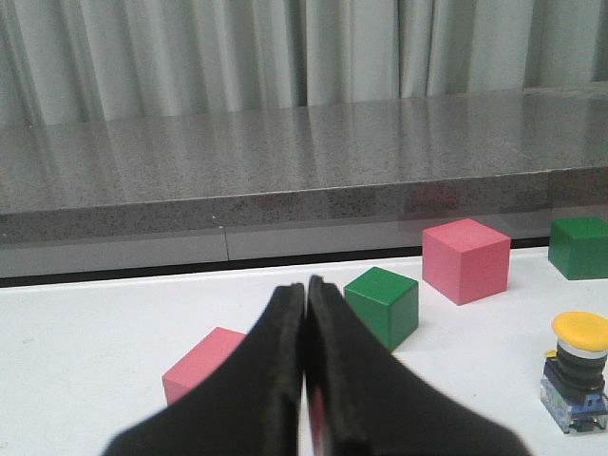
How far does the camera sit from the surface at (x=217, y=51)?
107.6 cm
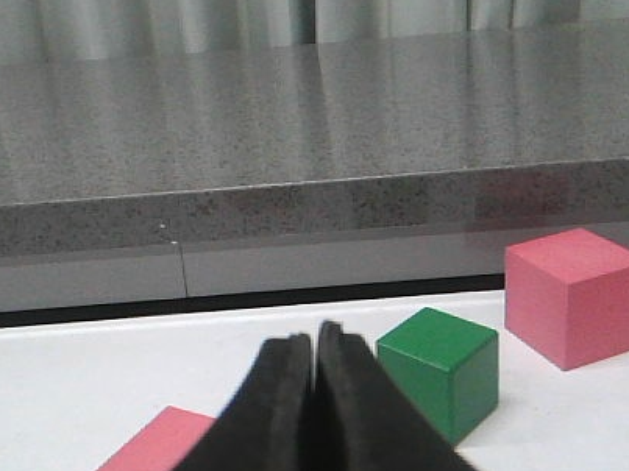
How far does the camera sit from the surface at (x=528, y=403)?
44.1 cm
